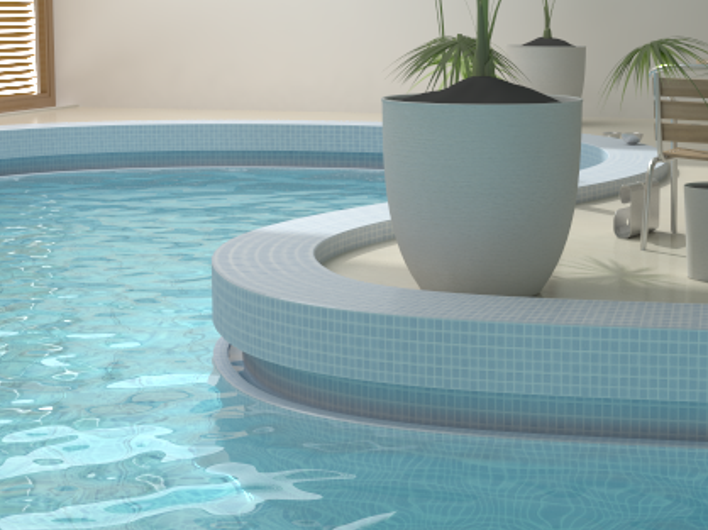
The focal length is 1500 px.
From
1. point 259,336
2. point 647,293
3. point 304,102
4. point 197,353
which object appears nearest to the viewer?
point 259,336

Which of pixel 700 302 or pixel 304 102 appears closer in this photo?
pixel 700 302

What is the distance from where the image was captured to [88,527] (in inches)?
141

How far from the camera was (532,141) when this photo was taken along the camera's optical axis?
4.61 meters

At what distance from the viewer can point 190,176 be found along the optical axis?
426 inches

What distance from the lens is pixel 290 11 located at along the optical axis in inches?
539

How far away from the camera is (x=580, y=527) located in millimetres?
3483

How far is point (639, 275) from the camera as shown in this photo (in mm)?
5271

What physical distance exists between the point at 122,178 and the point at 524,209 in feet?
21.2

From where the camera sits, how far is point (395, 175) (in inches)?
189

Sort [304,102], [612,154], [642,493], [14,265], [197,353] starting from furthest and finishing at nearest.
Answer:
[304,102]
[612,154]
[14,265]
[197,353]
[642,493]

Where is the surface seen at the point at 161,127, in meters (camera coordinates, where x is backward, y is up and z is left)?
(-11.31, 1.02, 1.41)

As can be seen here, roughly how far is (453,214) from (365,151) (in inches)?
259

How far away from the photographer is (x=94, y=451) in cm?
418

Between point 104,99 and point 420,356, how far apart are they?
10.6 meters

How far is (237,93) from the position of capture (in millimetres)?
13957

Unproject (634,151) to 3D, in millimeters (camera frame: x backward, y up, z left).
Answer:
(-9025, 690, -1706)

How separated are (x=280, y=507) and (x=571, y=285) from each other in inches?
69.2

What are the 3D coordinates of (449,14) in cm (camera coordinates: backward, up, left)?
(-1326, 223, -85)

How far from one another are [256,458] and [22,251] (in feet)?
12.4

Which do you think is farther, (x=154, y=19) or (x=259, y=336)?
(x=154, y=19)

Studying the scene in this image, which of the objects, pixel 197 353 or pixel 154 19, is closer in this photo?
pixel 197 353

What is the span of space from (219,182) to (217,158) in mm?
1029
